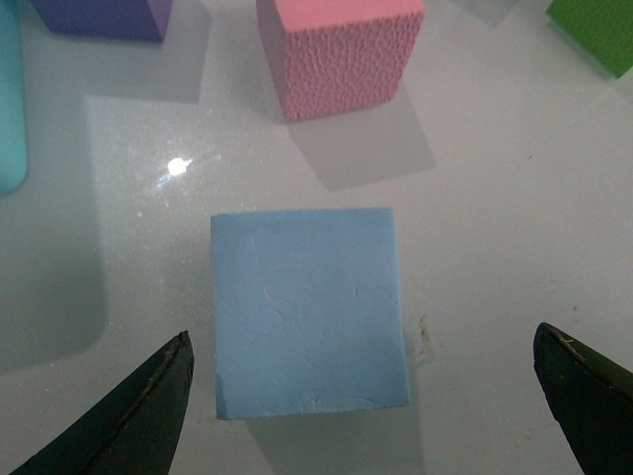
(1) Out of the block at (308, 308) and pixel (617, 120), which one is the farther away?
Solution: Pixel (617, 120).
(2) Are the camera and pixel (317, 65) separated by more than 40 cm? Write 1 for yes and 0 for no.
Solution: 0
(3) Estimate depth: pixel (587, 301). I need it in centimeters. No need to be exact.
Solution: 20 cm.
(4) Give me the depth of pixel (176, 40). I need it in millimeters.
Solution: 231 mm.
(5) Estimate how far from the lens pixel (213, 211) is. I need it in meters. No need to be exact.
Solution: 0.20 m.
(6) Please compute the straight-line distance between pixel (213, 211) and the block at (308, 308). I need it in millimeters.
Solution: 97 mm.
